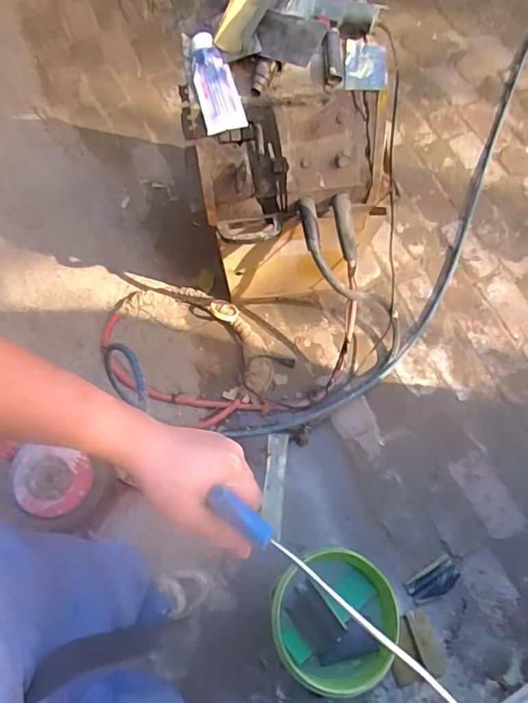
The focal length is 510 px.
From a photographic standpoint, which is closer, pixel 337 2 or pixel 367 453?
pixel 337 2

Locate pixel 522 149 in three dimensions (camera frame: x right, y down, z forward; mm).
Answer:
(921, -721, 1829)

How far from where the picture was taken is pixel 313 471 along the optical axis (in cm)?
142.9

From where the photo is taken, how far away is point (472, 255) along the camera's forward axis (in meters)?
1.644

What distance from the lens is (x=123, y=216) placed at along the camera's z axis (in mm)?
1734

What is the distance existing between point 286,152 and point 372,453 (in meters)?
0.828

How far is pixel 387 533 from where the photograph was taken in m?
1.331

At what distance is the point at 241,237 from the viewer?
1.192 metres

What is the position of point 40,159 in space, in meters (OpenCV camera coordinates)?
(-0.769, -0.661, 1.773)

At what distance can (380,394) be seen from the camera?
148.0 centimetres

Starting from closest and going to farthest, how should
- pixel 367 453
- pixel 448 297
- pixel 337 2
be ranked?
pixel 337 2 < pixel 367 453 < pixel 448 297

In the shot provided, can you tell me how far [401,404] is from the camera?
1472 mm

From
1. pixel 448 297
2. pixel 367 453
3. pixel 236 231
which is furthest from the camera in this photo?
pixel 448 297

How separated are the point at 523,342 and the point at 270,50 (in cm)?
109.7

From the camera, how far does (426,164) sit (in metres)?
1.797

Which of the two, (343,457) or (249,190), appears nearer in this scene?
(249,190)

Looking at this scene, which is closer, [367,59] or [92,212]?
[367,59]

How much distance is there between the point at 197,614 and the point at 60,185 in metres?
1.411

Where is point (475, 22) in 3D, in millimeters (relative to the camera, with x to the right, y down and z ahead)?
(917, -1425, 2228)

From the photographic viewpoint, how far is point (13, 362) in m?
0.437

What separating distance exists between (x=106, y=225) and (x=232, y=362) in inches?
25.51

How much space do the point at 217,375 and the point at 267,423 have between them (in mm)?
212

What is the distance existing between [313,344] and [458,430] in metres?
0.476
